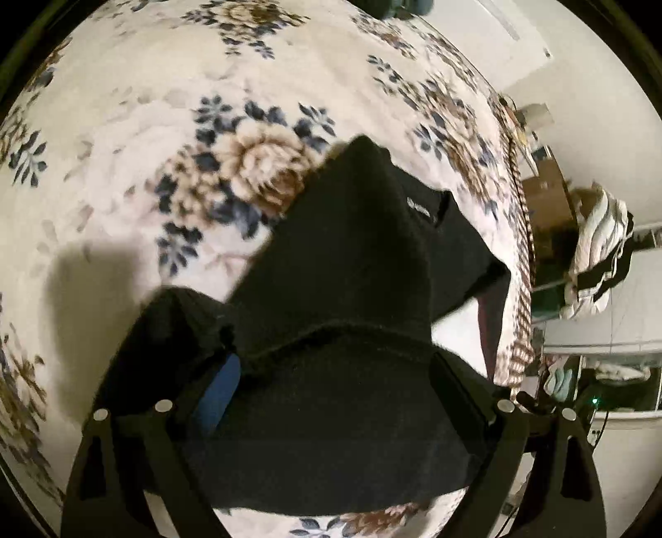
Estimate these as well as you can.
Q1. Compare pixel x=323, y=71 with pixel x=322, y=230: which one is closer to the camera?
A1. pixel x=322, y=230

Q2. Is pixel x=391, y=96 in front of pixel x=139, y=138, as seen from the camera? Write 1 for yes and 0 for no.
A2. 0

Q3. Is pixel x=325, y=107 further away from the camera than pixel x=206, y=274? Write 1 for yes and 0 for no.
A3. 1

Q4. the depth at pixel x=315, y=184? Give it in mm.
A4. 222

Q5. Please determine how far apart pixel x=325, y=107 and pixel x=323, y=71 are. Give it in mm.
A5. 78

